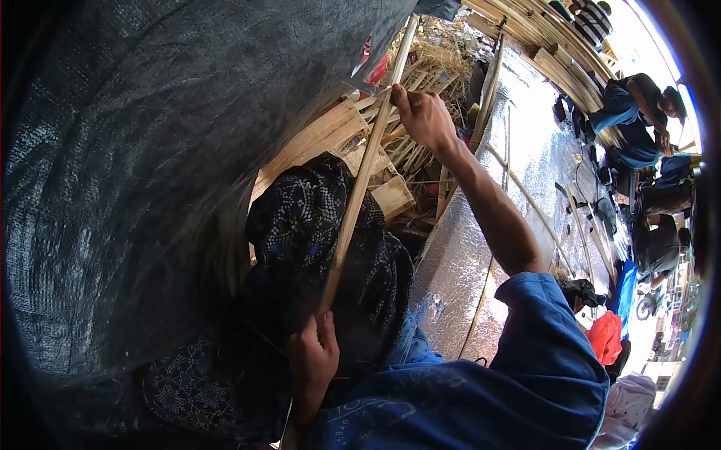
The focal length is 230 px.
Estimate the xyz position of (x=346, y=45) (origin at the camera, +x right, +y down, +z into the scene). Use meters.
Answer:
(-0.014, -0.232, 0.240)

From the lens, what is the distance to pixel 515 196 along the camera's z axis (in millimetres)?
594

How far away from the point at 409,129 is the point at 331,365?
350 mm

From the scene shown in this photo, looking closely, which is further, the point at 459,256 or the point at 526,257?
the point at 459,256

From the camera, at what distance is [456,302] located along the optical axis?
1.710 feet

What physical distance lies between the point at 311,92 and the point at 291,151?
330mm

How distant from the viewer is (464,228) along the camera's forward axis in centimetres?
56.2

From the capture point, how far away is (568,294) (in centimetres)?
54.2

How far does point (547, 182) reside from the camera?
2.061 ft

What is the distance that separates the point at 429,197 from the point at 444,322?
2.266 feet

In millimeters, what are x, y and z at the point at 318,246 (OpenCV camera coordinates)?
(-49, 31, 291)

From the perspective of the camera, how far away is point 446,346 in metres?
0.500

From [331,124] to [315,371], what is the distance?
0.527 meters

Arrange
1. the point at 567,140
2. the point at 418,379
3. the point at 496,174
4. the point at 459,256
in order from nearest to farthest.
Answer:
the point at 418,379, the point at 459,256, the point at 496,174, the point at 567,140

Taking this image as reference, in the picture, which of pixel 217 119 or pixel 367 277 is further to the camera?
pixel 367 277

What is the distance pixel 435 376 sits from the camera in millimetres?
227

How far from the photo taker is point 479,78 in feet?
3.191

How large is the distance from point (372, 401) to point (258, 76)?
37.6cm

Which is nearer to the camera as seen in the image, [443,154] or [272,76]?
[272,76]

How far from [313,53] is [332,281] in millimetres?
278

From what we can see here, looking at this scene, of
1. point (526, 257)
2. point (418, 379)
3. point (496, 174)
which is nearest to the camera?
point (418, 379)

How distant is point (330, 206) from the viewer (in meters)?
0.282

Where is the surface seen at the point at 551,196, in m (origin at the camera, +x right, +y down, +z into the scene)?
(0.715, -0.095, 0.623)
